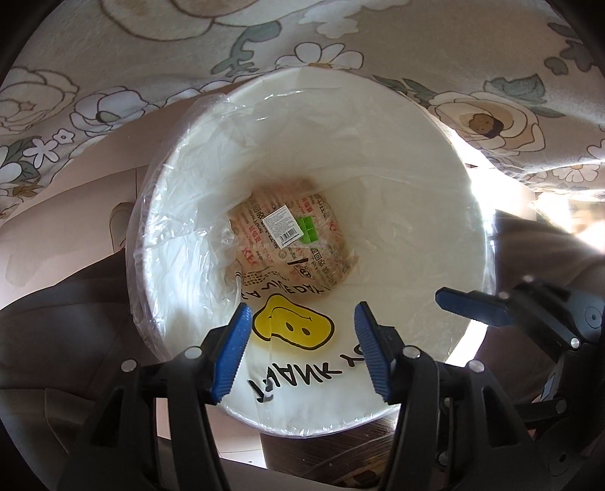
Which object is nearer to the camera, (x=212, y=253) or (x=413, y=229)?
(x=212, y=253)

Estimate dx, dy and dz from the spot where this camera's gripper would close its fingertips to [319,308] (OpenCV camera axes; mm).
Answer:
(20, 42, 175)

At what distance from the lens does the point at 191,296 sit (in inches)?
5.43

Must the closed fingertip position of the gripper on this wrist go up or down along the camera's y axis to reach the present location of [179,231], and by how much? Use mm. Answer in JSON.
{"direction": "up", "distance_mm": 46}

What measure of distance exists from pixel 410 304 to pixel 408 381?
0.586ft

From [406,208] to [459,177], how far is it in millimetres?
81

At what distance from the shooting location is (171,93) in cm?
7.9

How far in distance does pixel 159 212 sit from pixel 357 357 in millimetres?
211

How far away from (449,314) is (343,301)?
157 mm

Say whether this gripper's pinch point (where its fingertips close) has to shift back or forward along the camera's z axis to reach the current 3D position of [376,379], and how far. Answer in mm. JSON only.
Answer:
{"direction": "back", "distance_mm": 50}

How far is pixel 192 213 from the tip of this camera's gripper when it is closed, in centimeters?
9.1

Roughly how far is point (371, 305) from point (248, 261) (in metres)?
0.207

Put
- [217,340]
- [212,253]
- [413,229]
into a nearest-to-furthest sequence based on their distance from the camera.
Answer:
[217,340]
[212,253]
[413,229]

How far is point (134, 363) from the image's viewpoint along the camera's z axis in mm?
62

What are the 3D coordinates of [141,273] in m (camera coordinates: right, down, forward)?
(-0.078, 0.011, 0.091)

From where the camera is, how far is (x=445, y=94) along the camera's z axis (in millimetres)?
91

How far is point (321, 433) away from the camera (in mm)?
130

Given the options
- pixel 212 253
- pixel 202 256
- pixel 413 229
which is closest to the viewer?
pixel 202 256

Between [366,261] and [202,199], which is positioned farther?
[366,261]

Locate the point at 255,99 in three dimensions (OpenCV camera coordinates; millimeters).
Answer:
(-28, -85, 107)

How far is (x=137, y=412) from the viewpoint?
0.043 metres

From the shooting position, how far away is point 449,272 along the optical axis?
0.190 metres

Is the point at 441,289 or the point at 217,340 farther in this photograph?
the point at 441,289

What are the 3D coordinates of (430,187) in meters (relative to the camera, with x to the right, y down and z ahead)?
(0.110, -0.056, 0.176)

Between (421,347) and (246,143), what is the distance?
0.753 feet

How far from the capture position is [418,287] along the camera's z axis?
223 mm

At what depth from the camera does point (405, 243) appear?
0.248 metres
